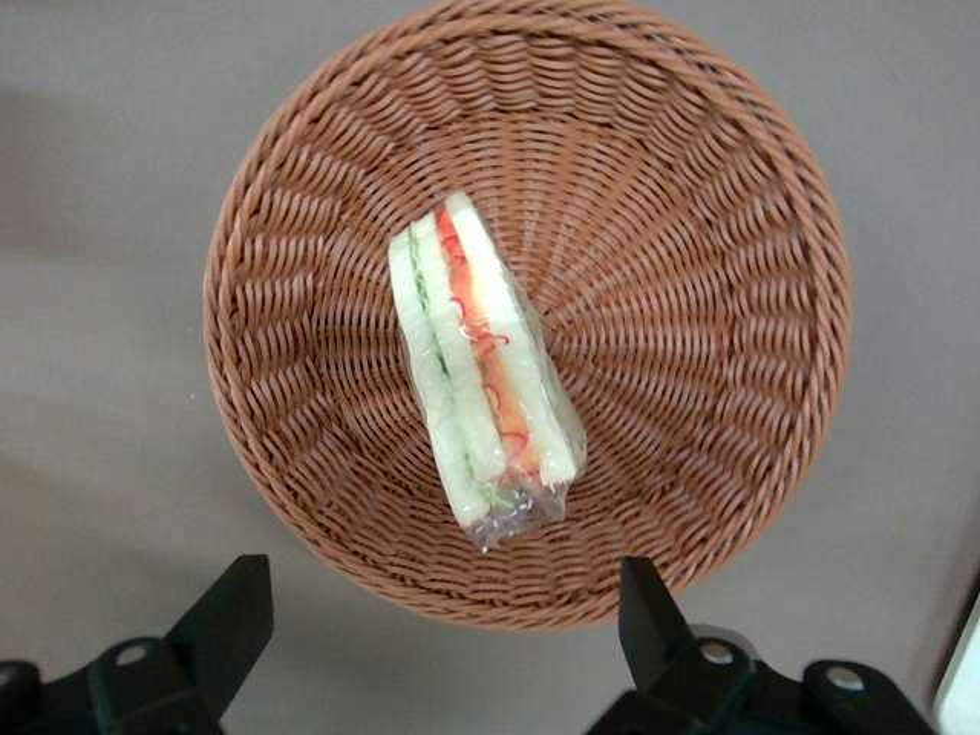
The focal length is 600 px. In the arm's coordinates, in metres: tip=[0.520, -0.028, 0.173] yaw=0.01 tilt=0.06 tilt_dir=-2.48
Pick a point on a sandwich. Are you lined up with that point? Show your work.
Sandwich: pixel (483, 383)
Spot straight below the gripper: (464, 498)
Error right in the picture ≈ 0.005 m
Error up in the picture ≈ 0.036 m
Picture right, in the arm's axes = (cos(yaw), sin(yaw)) = (cos(0.01), sin(0.01)) = (1.000, 0.010)
Picture up, in the arm's axes = (-sin(yaw), cos(yaw)) = (-0.010, 1.000)
Move = error right * picture right + error up * picture up = 0.005 * (1.000, 0.010) + 0.036 * (-0.010, 1.000) = (0.005, 0.036) m
New position = tip + move = (0.520, -0.028) + (0.005, 0.036) = (0.525, 0.008) m
Length of the move = sqrt(0.005^2 + 0.036^2) = 0.036 m
Lined up (within 0.02 m)? 0.036 >= 0.02, so no
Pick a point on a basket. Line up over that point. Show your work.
Basket: pixel (720, 305)
Spot straight below the gripper: (464, 498)
Error right in the picture ≈ 0.122 m
Error up in the picture ≈ 0.057 m
Picture right, in the arm's axes = (cos(yaw), sin(yaw)) = (cos(0.01), sin(0.01)) = (1.000, 0.010)
Picture up, in the arm's axes = (-sin(yaw), cos(yaw)) = (-0.010, 1.000)
Move = error right * picture right + error up * picture up = 0.122 * (1.000, 0.010) + 0.057 * (-0.010, 1.000) = (0.121, 0.058) m
New position = tip + move = (0.520, -0.028) + (0.121, 0.058) = (0.641, 0.030) m
Length of the move = sqrt(0.121^2 + 0.058^2) = 0.134 m
Lined up already (within 0.02 m)? 0.134 >= 0.02, so no
